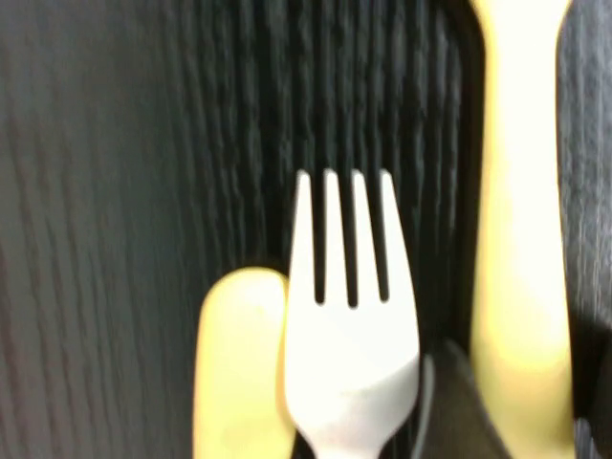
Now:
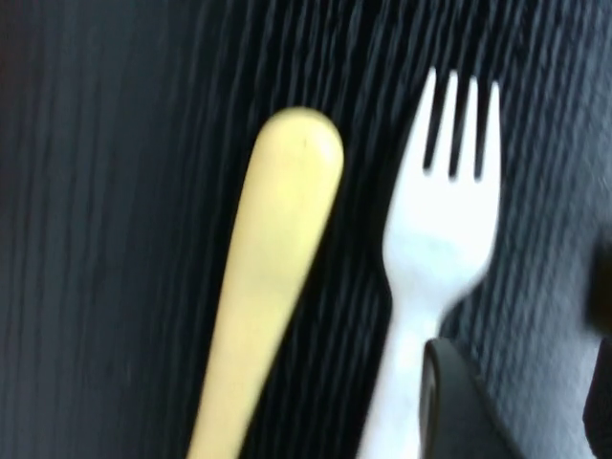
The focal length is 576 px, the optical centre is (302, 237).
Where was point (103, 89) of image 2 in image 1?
out of view
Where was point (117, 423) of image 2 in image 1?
out of view
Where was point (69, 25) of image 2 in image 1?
out of view
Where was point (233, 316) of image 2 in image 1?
out of view
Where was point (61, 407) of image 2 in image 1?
out of view
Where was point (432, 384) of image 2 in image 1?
on the gripper
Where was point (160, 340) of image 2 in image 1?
out of view
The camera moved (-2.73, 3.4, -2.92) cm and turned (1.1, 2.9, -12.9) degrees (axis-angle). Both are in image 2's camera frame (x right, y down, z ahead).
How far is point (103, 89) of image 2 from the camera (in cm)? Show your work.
Same point in image 1: out of view, so can't triangulate
Depth by eye: about 15.0 cm
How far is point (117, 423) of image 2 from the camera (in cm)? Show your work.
Same point in image 1: out of view, so can't triangulate
Depth by eye: about 16.6 cm
